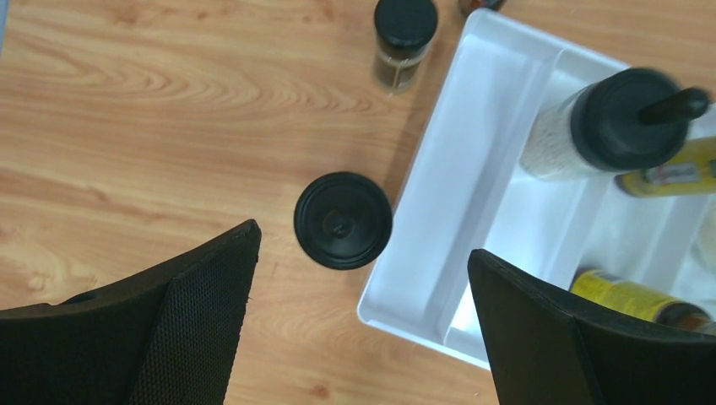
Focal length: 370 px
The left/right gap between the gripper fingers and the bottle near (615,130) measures 149mm to the right.
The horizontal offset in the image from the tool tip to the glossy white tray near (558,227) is 174mm to the right.
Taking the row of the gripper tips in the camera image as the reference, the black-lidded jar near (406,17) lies above it.
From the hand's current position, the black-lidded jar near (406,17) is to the right.
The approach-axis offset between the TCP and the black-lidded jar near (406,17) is 154mm.
